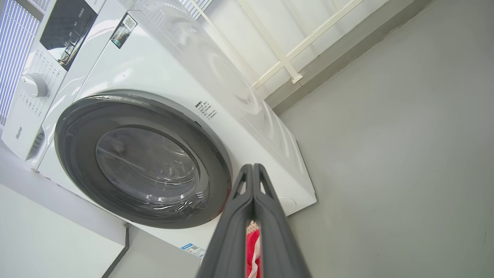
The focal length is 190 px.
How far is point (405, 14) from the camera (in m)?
0.961
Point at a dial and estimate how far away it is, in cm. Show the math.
Pixel: (34, 84)
Opposite edges: (33, 73), (36, 97)
Apparent span = √((36 - 33)² + (97 - 73)²) = 24 px
Real span ≈ 5.6 cm
Distance = focal length · real span / apparent span = 190 · 5.6 / 24 = 44.3 cm
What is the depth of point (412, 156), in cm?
49.4
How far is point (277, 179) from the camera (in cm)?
54.1
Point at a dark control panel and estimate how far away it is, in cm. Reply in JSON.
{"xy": [68, 31], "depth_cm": 37.2}
